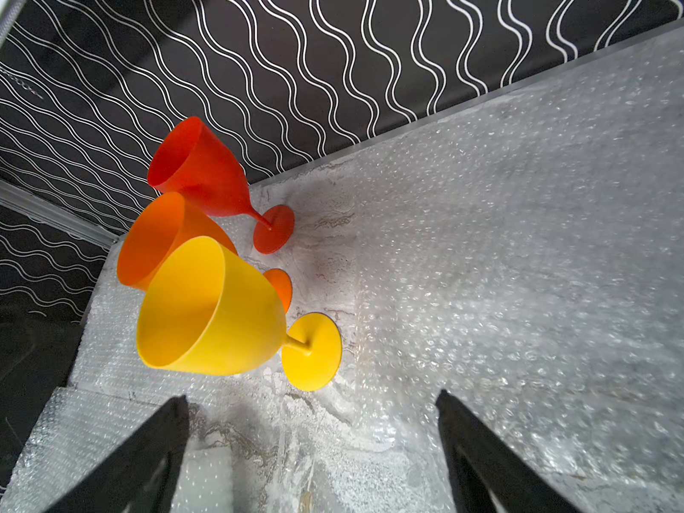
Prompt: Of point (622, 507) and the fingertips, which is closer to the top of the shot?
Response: The fingertips

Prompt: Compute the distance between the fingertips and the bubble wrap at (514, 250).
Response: About 23.3cm

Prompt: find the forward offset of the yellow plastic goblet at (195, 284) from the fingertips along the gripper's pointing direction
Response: About 13.0cm

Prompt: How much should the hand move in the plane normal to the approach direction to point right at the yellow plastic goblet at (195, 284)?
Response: Left: 9.9cm / down: 3.4cm

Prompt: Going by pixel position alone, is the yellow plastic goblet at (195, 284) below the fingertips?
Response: No

